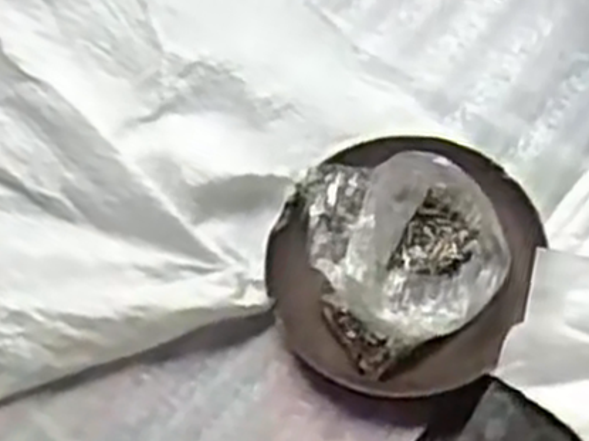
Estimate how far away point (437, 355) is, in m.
0.442
